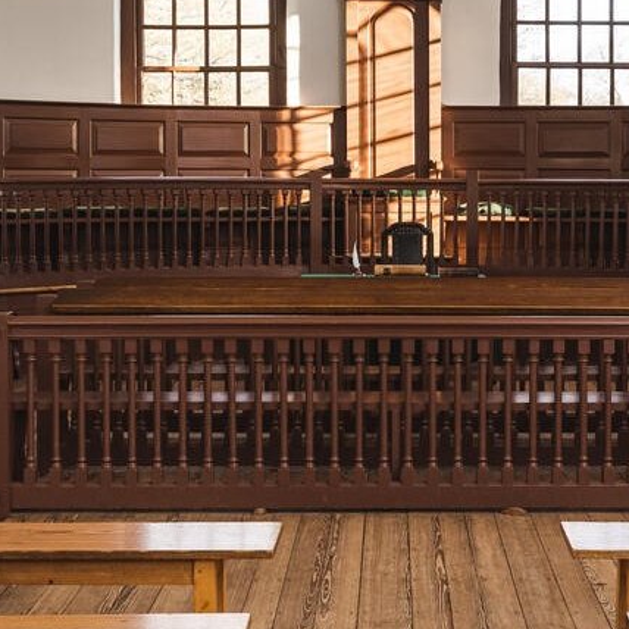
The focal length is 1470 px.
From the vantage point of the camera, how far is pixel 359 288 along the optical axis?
6.83 m

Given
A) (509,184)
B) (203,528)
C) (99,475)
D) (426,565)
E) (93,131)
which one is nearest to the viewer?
(203,528)

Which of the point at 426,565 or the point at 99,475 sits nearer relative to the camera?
the point at 426,565

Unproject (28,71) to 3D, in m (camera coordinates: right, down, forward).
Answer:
(-2.34, -2.00, 12.21)

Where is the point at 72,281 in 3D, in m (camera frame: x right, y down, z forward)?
(-1.64, -0.23, 10.10)

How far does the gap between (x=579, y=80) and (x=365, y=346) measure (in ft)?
23.6

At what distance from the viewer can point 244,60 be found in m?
12.5

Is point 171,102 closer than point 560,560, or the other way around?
point 560,560

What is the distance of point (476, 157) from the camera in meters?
12.1

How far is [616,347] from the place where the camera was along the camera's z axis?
6.84 m

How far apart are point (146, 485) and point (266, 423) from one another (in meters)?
1.22

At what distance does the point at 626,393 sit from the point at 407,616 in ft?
5.86

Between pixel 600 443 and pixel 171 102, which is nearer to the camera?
pixel 600 443

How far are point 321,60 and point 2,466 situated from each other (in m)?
7.23

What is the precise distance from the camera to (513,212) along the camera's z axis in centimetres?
1036

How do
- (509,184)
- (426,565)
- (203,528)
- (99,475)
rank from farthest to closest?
(509,184)
(99,475)
(426,565)
(203,528)

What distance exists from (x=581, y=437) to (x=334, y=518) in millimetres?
990

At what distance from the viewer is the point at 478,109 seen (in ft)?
39.5

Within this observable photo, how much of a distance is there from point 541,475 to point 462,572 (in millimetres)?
1153

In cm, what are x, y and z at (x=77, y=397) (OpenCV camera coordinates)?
(-91, 32, 571)

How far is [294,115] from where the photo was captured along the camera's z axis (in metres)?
12.1

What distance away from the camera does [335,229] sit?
1030cm

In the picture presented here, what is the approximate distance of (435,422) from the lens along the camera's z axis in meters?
5.72
